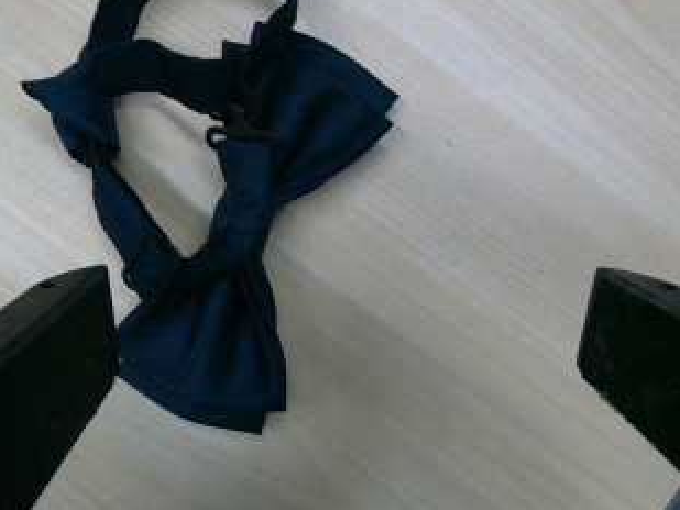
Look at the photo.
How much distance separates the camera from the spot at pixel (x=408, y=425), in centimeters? 15.7 cm
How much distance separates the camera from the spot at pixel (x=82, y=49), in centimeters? 14.3 cm
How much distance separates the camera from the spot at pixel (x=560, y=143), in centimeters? 15.8 cm
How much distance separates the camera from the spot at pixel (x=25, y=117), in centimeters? 14.5 cm
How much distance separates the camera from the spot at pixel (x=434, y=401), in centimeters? 15.7 cm
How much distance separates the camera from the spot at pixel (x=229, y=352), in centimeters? 14.7 cm
